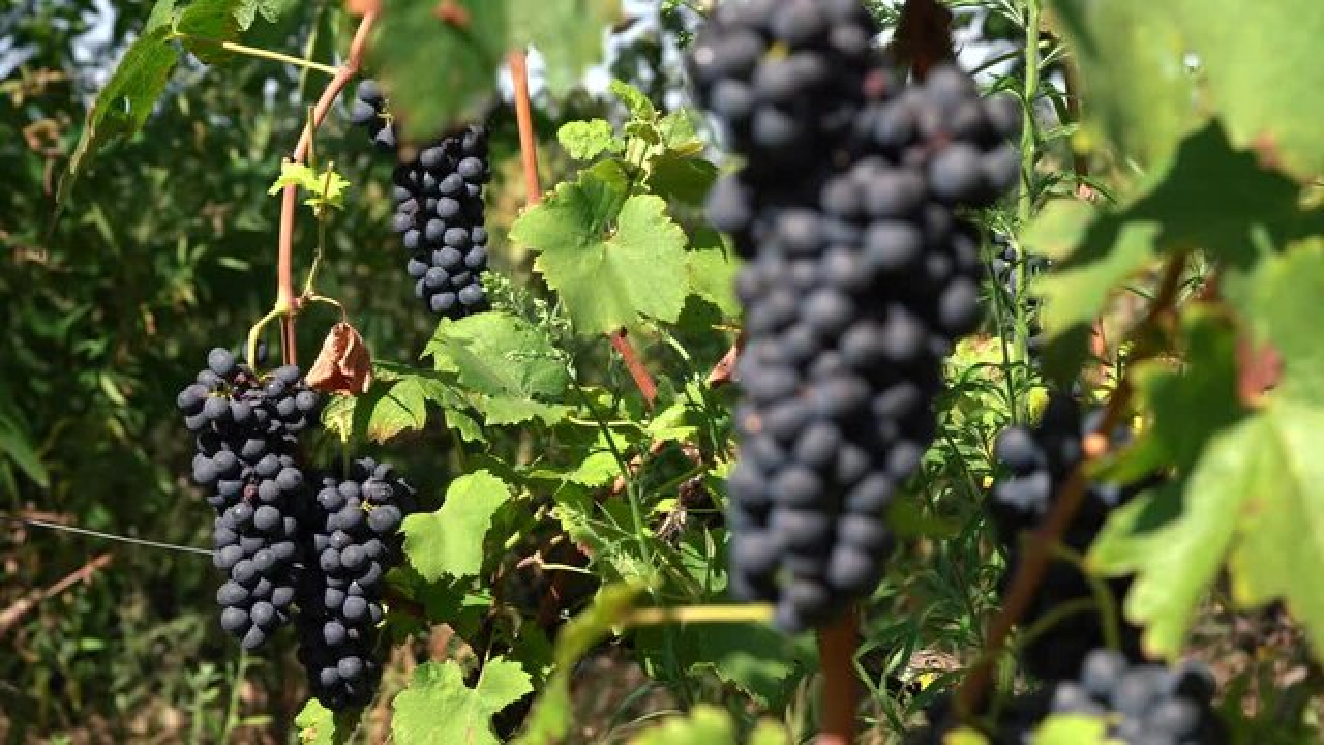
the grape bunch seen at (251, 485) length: 15cm
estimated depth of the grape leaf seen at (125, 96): 142cm
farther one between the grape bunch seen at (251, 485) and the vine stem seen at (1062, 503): the grape bunch
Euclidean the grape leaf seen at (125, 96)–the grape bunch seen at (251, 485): 23cm
